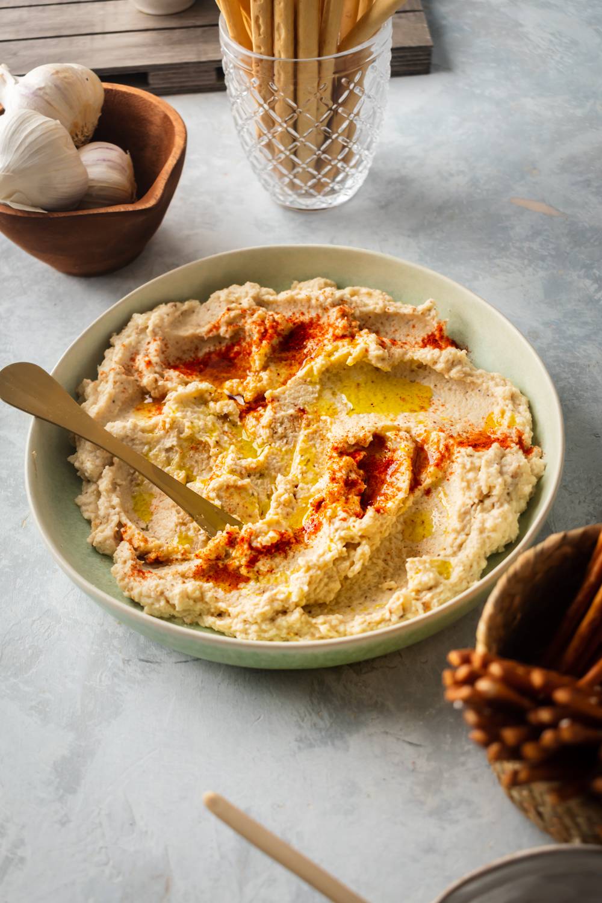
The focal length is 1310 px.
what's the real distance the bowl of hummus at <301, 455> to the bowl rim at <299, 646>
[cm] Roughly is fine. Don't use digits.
Eleven centimetres.
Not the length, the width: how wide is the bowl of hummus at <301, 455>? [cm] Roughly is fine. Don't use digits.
Twenty-four centimetres.
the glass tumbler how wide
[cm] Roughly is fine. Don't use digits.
Eight centimetres.
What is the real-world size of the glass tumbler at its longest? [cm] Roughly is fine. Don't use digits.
Twelve centimetres.
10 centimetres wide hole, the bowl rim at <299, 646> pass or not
No.
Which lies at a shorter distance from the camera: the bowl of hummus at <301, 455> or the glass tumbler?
The bowl of hummus.
